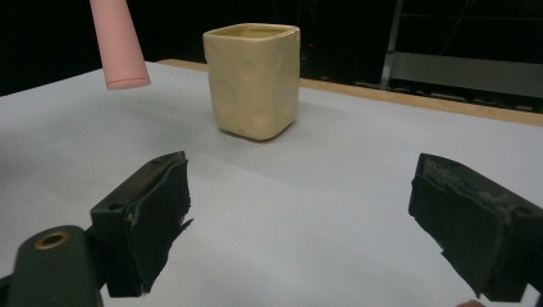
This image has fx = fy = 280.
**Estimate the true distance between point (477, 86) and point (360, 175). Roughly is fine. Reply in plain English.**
That's roughly 157 cm.

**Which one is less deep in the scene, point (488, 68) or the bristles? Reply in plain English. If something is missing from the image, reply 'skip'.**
skip

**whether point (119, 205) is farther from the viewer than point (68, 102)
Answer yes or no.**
No.

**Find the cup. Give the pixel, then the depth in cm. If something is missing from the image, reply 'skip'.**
(254, 79), 27 cm

